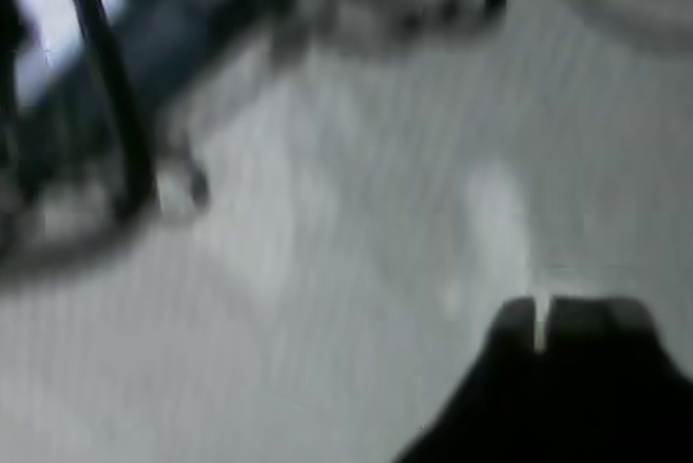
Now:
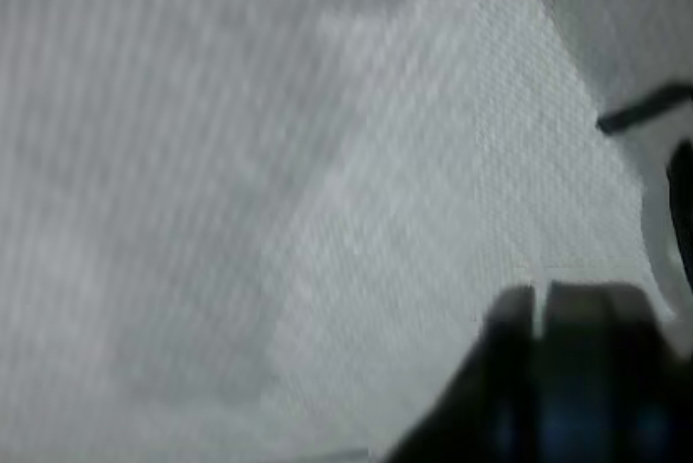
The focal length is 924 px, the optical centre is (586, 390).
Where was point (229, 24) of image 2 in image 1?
[336, 384]
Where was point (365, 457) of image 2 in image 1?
out of view
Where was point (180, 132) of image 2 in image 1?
out of view
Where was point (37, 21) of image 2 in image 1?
[174, 389]
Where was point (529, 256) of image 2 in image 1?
out of view
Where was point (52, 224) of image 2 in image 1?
out of view
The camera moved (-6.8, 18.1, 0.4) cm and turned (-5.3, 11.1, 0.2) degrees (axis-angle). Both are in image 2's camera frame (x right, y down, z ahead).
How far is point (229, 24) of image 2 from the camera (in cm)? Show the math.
Same point in image 1: (336, 384)
Lens distortion: small
With the camera's turn undone = (336, 384) rotated by (5.3, -11.1, -0.2) degrees = (128, 295)
Shift in y = 295 - 24 = 271 px
Pixels from centre = 295 - 390 = -95 px
Depth = (focal length * move down - pixels from centre * move ahead) / shift = (924 * 18.1 - (-95) * 0.4) / 271 = (16724.4 - (-38)) / 271 = 16762.4 / 271 = 61.9 cm
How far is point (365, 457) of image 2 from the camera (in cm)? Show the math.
Same point in image 1: out of view, so can't triangulate
Estimated depth ≈ 91.9 cm
